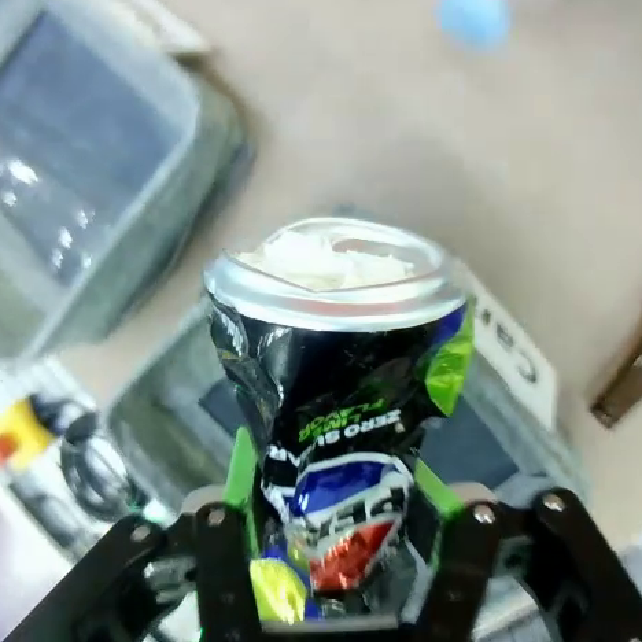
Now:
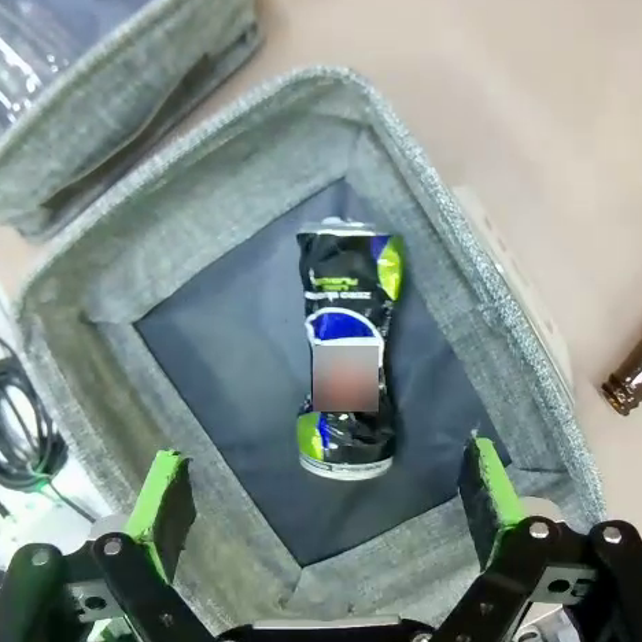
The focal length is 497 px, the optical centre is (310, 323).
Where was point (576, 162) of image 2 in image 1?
[552, 216]
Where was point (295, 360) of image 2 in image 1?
hidden
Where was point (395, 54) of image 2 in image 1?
[376, 143]
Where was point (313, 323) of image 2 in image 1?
hidden
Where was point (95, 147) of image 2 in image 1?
[136, 285]
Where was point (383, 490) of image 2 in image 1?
hidden
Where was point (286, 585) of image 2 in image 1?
hidden
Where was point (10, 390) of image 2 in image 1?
[94, 442]
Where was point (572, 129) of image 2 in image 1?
[546, 185]
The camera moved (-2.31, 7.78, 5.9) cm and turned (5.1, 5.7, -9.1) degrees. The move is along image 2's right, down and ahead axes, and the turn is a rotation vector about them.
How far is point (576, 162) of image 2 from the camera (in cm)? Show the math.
Match in image 1: (552, 216)
Lens distortion: too large to triangulate
Depth by eye ≈ 26.1 cm
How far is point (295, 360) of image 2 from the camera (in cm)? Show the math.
Match in image 1: hidden, so can't triangulate
Depth by eye ≈ 29.8 cm
